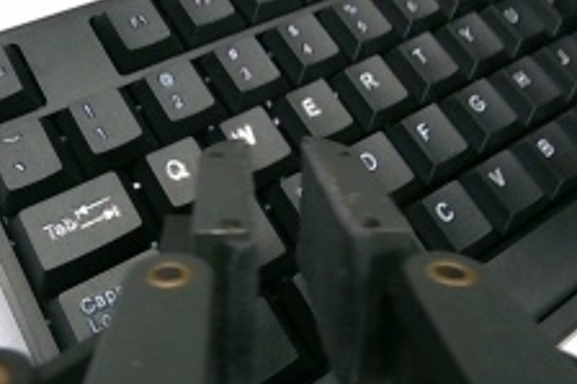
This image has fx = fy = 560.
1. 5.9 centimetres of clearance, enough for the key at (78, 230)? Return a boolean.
True
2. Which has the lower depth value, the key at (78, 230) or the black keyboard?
The key
